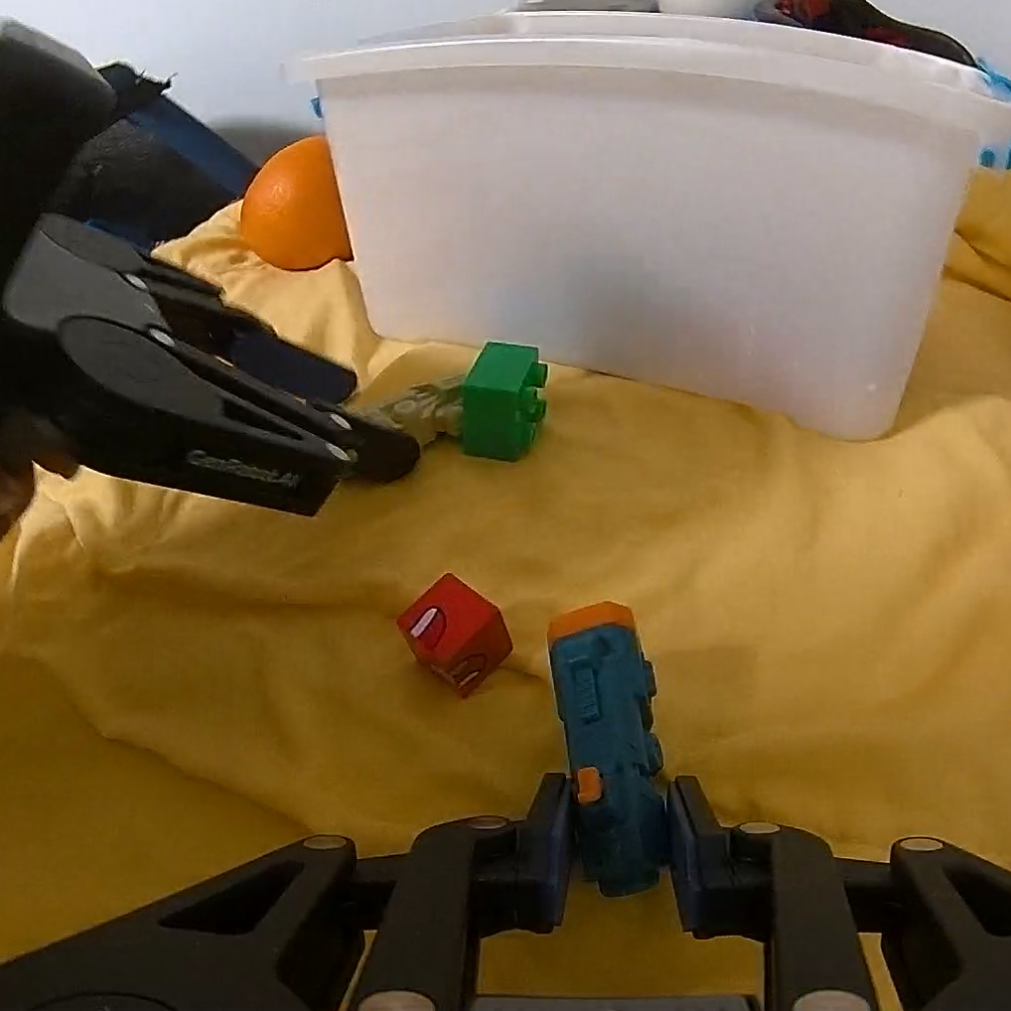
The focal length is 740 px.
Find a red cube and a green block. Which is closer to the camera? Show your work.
Red cube: pixel (454, 628), depth: about 17.7 cm
Green block: pixel (504, 408), depth: about 23.7 cm
Comparison: 17.7 < 23.7
Answer: red cube
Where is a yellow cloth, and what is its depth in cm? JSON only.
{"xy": [950, 628], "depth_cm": 19.6}
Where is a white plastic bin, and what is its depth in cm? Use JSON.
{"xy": [690, 202], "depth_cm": 21.4}
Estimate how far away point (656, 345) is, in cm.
26.4
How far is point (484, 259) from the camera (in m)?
0.259
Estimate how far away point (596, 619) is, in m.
0.145
